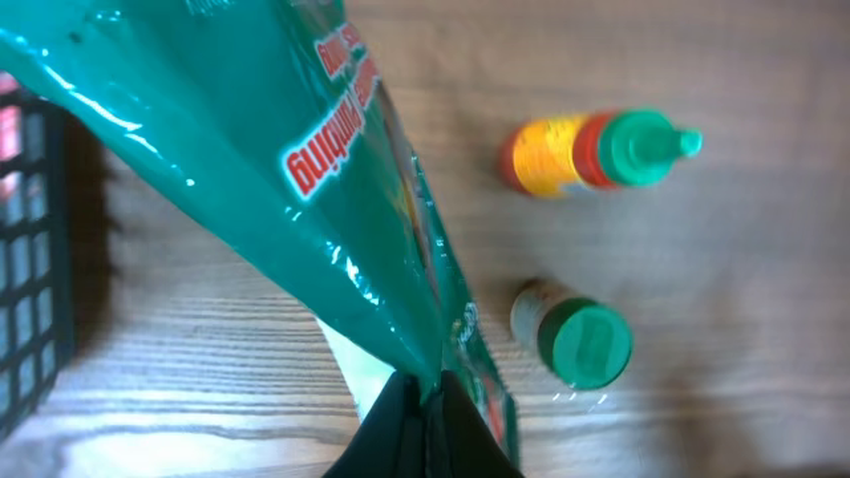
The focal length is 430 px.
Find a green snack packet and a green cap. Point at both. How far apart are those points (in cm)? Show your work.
Green snack packet: at (207, 120), depth ≈ 7.2 cm
Green cap: at (644, 145), depth ≈ 21.5 cm
Gap across the image ≈ 14.9 cm
Depth gap = 21.5 - 7.2 = 14.3 cm
Straight-line distance = sqrt(gap across the image^2 + depth gap^2) = sqrt(14.9^2 + 14.3^2) = 20.7 cm
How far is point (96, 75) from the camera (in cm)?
6.5
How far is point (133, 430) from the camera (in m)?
0.345
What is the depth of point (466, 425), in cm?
6.7
